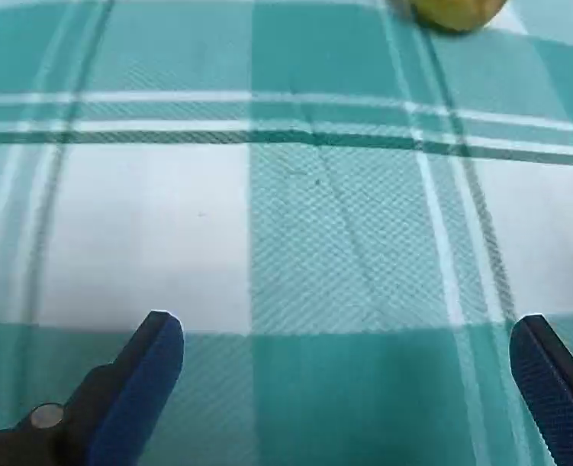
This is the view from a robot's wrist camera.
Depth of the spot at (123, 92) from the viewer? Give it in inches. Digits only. 7.7
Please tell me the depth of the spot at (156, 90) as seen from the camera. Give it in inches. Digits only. 7.8
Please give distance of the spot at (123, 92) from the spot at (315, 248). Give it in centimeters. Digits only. 11.0
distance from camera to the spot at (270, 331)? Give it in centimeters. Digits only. 15.3
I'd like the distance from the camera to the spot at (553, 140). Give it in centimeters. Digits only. 20.7
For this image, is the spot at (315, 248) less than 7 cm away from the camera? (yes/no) no
